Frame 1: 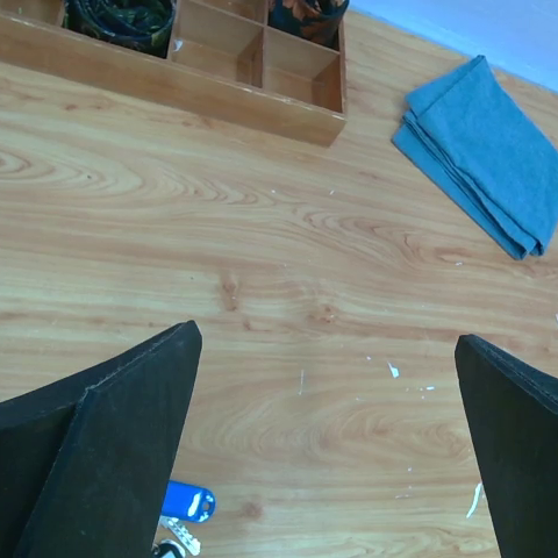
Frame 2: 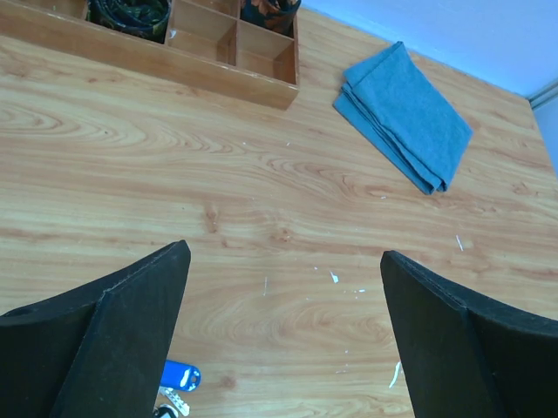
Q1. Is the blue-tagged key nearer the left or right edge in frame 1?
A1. left

